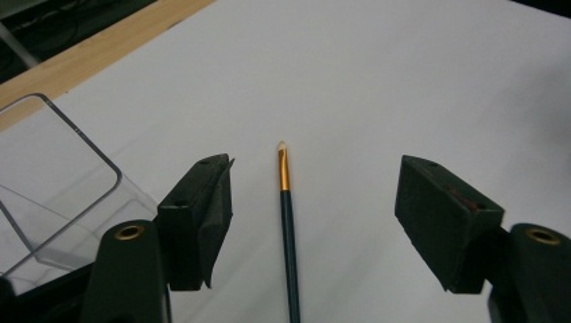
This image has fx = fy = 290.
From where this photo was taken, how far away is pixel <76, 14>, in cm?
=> 162.3 cm
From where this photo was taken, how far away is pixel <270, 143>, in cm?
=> 23.8 cm
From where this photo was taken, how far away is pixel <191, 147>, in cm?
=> 23.9 cm
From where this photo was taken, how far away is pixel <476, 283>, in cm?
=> 7.1 cm
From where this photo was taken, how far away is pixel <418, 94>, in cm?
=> 25.8 cm
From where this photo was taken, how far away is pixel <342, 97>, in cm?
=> 26.1 cm
